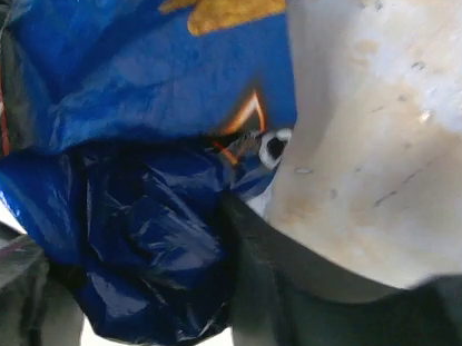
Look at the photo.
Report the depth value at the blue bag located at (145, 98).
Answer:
10.8 centimetres
